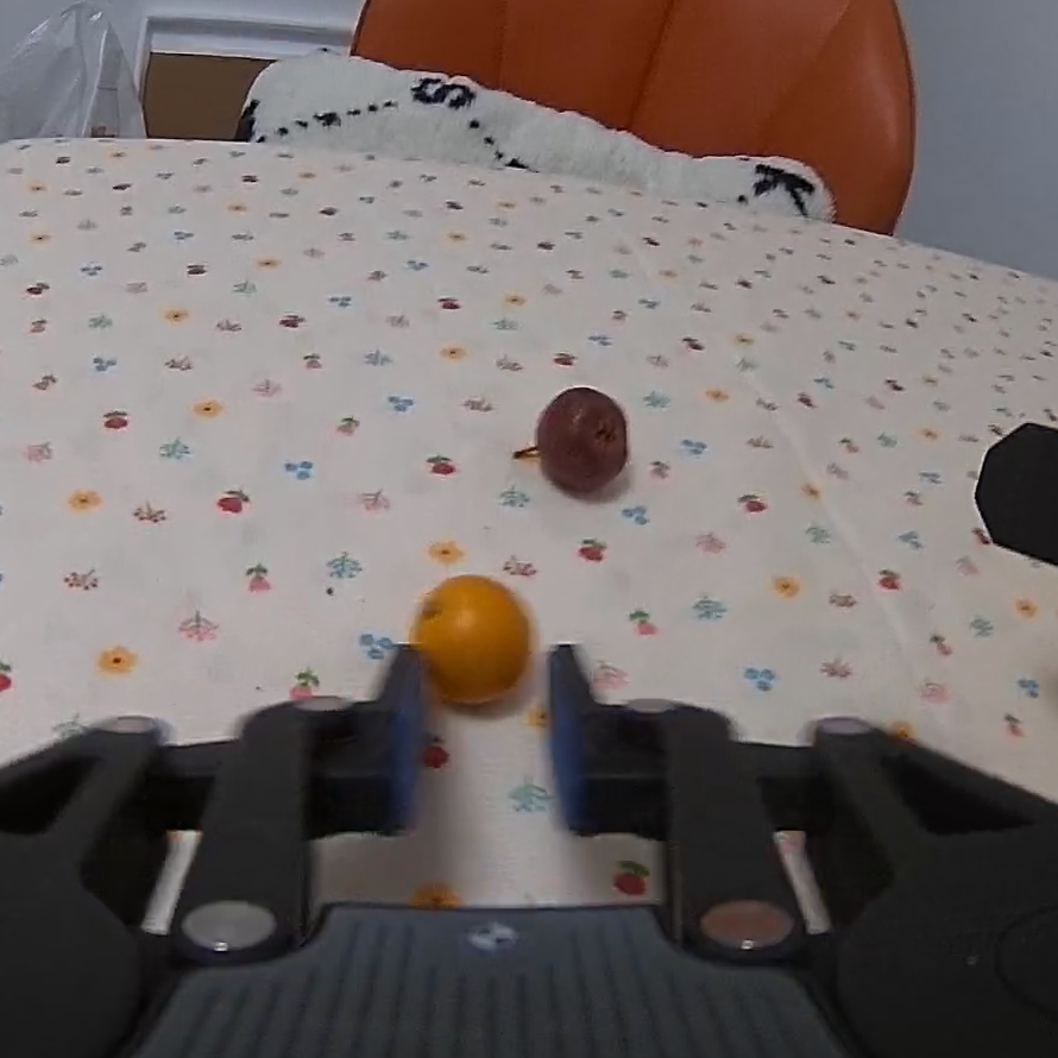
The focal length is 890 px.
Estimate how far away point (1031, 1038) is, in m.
0.04
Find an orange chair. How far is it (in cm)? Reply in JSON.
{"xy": [652, 8], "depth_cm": 68.3}
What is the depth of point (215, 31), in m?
1.38
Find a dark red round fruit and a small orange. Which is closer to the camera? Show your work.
Dark red round fruit: at (584, 440), depth ≈ 22.2 cm
Small orange: at (471, 638), depth ≈ 16.3 cm
Comparison: 16.3 < 22.2
Closer: small orange
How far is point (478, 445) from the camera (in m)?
0.24
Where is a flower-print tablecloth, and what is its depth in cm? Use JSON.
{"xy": [142, 424], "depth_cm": 22.0}
